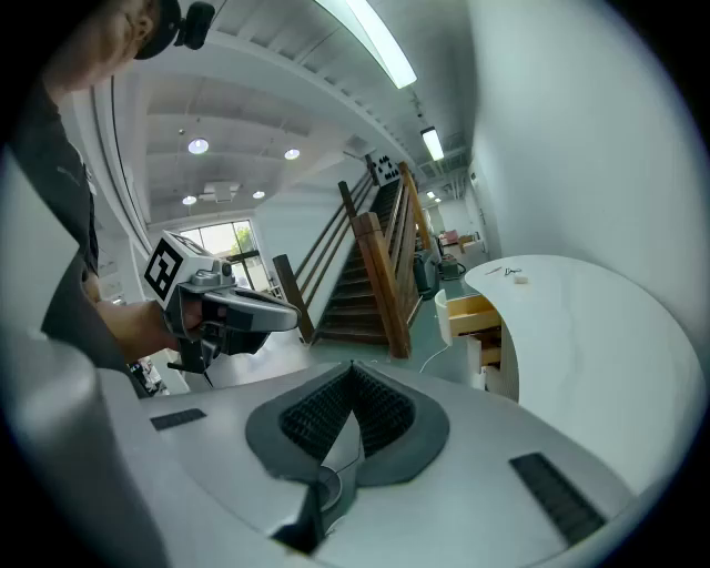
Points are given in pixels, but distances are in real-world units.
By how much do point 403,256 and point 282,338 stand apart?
2.484 metres

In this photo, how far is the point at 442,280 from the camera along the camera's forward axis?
3.064m

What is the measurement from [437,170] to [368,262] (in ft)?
12.345

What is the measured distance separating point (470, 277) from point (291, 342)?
265.5 cm

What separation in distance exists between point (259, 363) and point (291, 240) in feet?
6.309

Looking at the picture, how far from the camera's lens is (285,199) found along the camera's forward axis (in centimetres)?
238.8

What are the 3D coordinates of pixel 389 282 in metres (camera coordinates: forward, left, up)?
(1.287, -0.273, -0.013)

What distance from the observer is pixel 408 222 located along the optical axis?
2273 mm

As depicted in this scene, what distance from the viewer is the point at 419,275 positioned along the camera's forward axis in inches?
95.43

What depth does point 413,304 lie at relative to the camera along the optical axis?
83.09 inches

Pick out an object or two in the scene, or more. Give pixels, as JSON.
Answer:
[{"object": "drawer", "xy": [472, 314]}]

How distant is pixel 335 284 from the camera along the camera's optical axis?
2.824 m

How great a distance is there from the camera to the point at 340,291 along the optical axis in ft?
9.128

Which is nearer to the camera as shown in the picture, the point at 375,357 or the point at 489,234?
the point at 375,357

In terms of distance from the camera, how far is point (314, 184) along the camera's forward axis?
2.916m

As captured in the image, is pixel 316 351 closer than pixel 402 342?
No

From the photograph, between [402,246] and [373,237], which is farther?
[402,246]

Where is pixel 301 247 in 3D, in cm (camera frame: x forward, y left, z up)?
(248.6, 82.3, 50.2)
